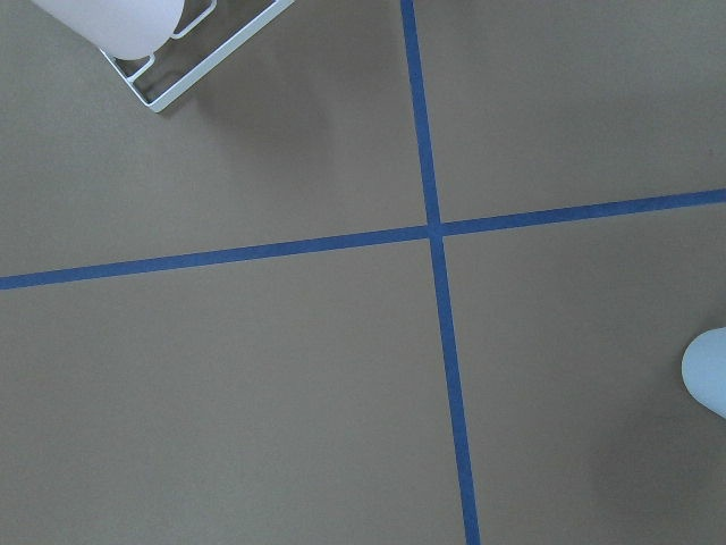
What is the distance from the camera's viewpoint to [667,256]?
1.248 ft

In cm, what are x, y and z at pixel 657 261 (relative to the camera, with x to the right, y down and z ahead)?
(21.2, -1.0, 38.1)

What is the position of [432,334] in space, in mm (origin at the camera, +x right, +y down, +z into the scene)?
(51, 43, 390)

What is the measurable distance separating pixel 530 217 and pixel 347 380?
18.1cm

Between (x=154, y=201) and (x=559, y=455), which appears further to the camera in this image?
(x=154, y=201)

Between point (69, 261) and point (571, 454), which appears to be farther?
point (69, 261)

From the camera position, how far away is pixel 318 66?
1.337 ft

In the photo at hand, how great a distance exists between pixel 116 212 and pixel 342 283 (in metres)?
0.187

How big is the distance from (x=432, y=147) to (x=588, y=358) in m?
0.192

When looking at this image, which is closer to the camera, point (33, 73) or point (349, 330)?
point (349, 330)

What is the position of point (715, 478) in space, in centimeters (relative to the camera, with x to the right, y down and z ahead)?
(24.8, 14.3, 37.0)

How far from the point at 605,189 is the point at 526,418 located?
0.177 m

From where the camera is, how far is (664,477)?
1.224 ft

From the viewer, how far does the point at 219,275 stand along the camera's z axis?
405 mm

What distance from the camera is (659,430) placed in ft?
1.230

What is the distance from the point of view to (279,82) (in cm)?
40.9

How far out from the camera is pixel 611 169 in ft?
1.267

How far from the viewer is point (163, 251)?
410 millimetres

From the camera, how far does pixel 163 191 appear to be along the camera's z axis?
412 millimetres

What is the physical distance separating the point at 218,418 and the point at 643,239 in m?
0.341

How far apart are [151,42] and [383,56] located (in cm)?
16.8
